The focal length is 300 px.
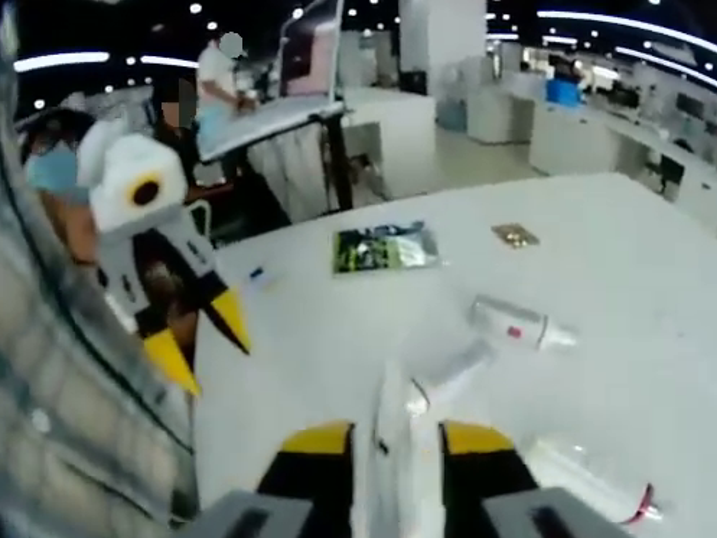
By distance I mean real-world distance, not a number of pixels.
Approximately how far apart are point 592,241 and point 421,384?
1.343ft

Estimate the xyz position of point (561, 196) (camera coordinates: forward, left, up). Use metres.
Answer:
(0.536, -0.435, 0.167)

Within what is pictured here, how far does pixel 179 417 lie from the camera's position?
0.804 feet

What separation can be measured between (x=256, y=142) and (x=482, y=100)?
11.304 ft

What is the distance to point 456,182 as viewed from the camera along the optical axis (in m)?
2.326

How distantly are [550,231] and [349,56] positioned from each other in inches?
205.46

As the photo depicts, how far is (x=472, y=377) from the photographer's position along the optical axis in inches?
9.37

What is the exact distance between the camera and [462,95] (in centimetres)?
351.2

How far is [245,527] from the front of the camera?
0.043m

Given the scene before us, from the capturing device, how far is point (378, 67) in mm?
4362

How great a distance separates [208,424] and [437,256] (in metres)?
0.355

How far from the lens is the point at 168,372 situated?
0.160 metres

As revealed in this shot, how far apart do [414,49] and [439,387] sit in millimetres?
4844

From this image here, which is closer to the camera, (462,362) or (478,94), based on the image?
(462,362)

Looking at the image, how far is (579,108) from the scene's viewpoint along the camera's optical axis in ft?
6.764

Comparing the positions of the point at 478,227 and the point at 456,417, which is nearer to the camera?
the point at 456,417

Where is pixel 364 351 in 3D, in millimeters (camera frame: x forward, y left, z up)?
(300, -5, -84)

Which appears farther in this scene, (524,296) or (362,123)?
(362,123)

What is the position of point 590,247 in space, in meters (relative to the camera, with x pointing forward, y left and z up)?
(0.389, -0.378, 0.043)

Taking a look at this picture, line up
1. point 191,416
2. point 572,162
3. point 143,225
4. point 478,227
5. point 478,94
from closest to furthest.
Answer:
point 143,225
point 191,416
point 478,227
point 572,162
point 478,94

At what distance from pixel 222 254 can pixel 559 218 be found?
0.608 m

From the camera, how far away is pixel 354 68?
4.327 meters

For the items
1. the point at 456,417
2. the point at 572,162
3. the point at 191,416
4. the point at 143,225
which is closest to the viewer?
the point at 143,225
